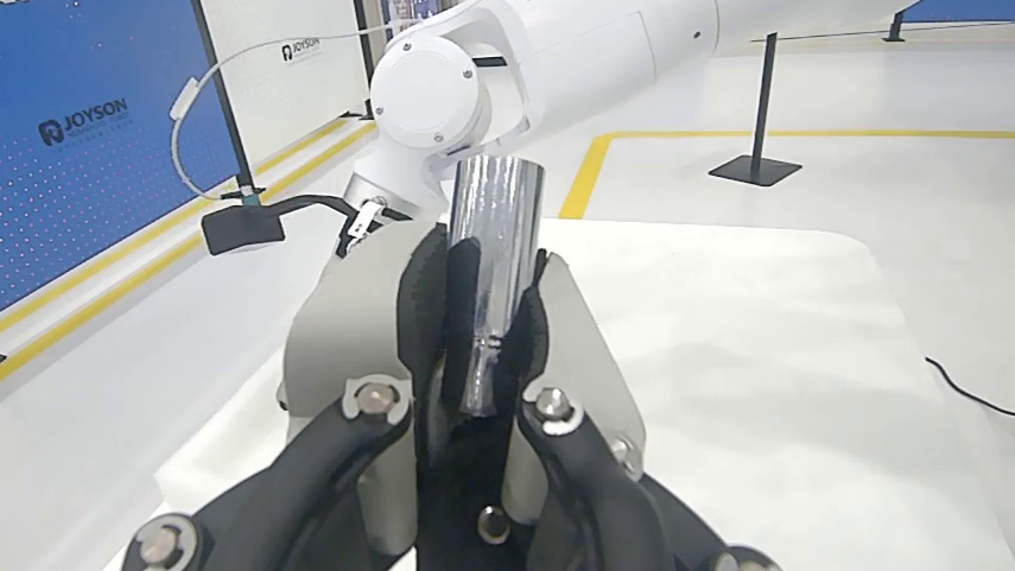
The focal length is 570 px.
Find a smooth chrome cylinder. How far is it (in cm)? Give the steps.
Pixel: (495, 204)
Edge pixels: (477, 416), (500, 156)
Size in pixels = √((500 - 477)² + (416 - 156)²) = 261 px
True size ≈ 5.5 cm
Distance from the camera = focal length × true size / size in pixels = 570 × 5.5 / 261 = 12.0 cm
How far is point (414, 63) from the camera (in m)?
0.37
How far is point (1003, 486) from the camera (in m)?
1.01
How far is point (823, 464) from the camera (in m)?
0.41
